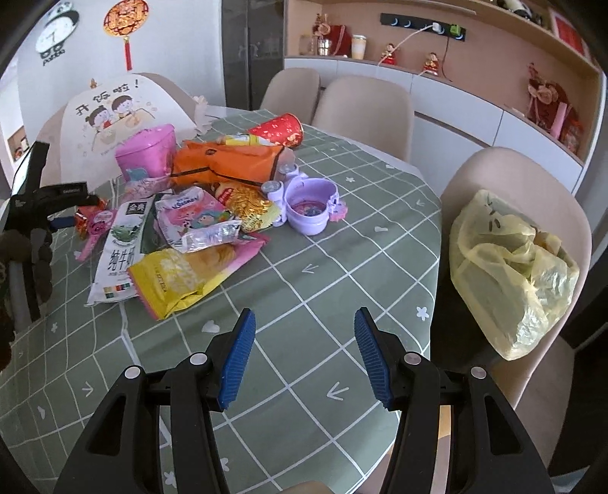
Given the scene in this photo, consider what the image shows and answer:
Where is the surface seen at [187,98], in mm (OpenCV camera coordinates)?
(-419, -561, 625)

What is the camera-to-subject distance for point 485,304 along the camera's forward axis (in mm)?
214

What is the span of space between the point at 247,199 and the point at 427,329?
8.18 inches

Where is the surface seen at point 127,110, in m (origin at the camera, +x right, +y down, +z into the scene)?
(-0.407, -0.333, 0.342)

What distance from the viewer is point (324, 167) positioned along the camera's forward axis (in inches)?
13.81

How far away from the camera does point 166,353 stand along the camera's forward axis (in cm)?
15.2

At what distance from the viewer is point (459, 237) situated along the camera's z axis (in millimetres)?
245

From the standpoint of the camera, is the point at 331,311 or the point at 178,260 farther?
the point at 331,311

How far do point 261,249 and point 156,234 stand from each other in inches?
4.35

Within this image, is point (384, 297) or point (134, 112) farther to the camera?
point (134, 112)

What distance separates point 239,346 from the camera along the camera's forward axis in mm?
92

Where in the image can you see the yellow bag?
[509,266]

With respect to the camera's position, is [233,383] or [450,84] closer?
[233,383]

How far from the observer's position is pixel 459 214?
318mm

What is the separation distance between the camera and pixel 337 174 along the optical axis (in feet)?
1.111

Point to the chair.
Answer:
[532, 175]

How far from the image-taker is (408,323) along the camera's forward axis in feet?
0.588

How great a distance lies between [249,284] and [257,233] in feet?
0.191

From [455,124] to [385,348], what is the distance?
1.057 m
